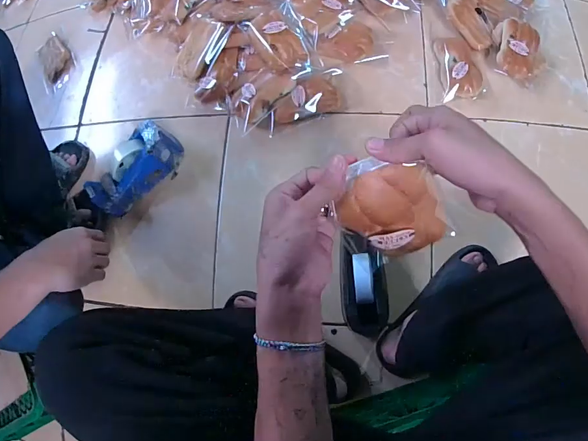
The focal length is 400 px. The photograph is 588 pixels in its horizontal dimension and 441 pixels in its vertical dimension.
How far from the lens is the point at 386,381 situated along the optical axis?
0.664 metres

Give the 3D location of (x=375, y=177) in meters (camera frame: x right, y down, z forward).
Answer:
(0.069, -0.037, 0.332)

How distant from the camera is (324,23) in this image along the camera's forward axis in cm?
75.8

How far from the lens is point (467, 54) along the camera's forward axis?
28.60 inches

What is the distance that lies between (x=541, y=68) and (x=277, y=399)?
32.17 inches

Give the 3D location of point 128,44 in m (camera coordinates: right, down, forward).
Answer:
(-0.422, -0.422, 0.856)

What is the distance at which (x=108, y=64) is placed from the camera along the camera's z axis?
863 millimetres

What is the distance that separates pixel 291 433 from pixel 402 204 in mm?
229

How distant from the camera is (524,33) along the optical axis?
0.671 m

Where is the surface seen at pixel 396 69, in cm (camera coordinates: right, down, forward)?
(20.4, -31.1, 75.8)

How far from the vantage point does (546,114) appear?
701 mm

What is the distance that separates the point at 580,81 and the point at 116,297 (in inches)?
42.88

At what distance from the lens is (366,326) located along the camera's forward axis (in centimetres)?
59.4

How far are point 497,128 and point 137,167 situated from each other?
71.4cm

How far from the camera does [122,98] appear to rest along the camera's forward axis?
0.837 metres

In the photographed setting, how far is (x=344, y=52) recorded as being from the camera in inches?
30.20

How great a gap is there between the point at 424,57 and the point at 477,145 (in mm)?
575
